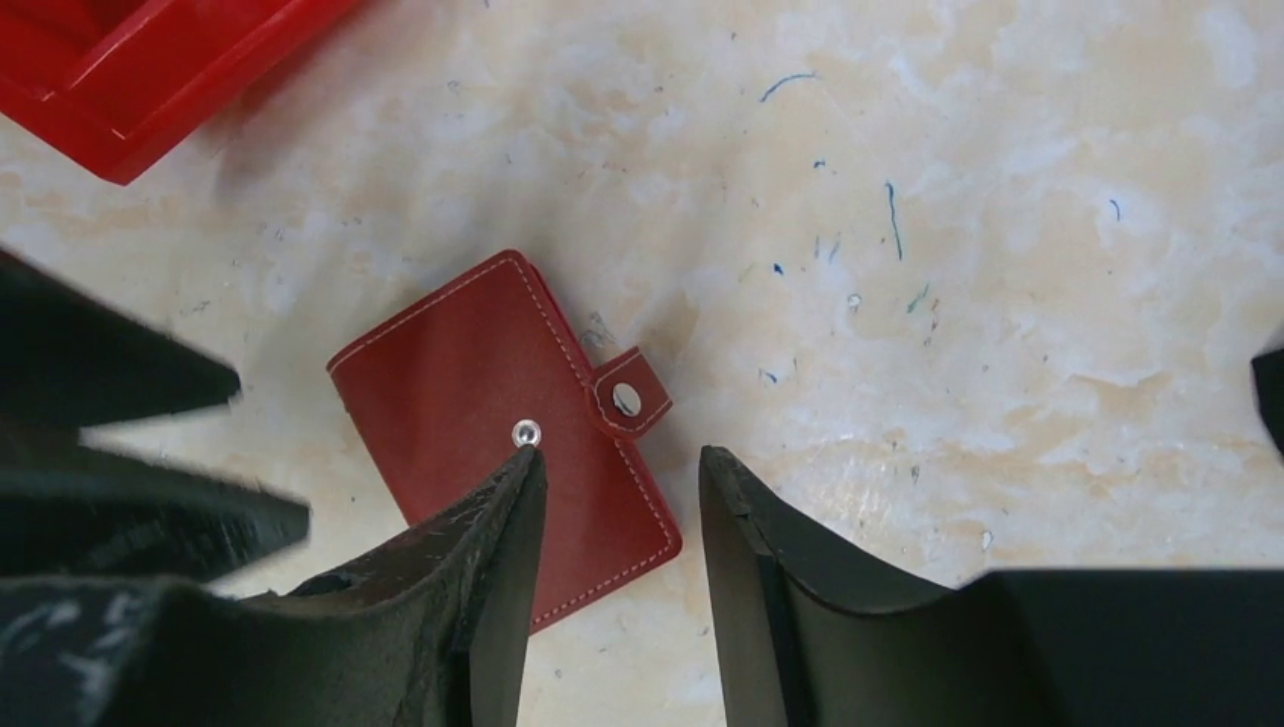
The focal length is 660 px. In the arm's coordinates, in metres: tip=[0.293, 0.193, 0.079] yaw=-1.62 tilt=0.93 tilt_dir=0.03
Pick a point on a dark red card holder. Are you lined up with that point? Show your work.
Dark red card holder: at (470, 370)
Spot straight below the gripper: (643, 445)
Offset right in the image ≈ -0.053 m
Offset up in the image ≈ 0.021 m
Image right, in the arm's axes = (cos(yaw), sin(yaw)) = (cos(-1.62), sin(-1.62)) = (-0.049, -0.999)
Image up, in the arm's axes = (-sin(yaw), cos(yaw)) = (0.999, -0.049)
Move = offset right * image right + offset up * image up = -0.053 * (-0.049, -0.999) + 0.021 * (0.999, -0.049) = (0.024, 0.052) m
Target = tip + move = (0.293, 0.193) + (0.024, 0.052) = (0.317, 0.245) m
Distance to move = sqrt(0.024^2 + 0.052^2) = 0.057 m
Lined up (within 0.02 m)? 0.057 >= 0.02, so no
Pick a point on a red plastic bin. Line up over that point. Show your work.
Red plastic bin: at (121, 68)
Spot straight below the gripper: (643, 445)
Offset right in the image ≈ -0.146 m
Offset up in the image ≈ 0.106 m
Image right, in the arm's axes = (cos(yaw), sin(yaw)) = (cos(-1.62), sin(-1.62)) = (-0.049, -0.999)
Image up, in the arm's axes = (-sin(yaw), cos(yaw)) = (0.999, -0.049)
Move = offset right * image right + offset up * image up = -0.146 * (-0.049, -0.999) + 0.106 * (0.999, -0.049) = (0.113, 0.141) m
Target = tip + move = (0.293, 0.193) + (0.113, 0.141) = (0.406, 0.334) m
Distance to move = sqrt(0.113^2 + 0.141^2) = 0.181 m
Lined up already (within 0.02 m)? 0.181 >= 0.02, so no
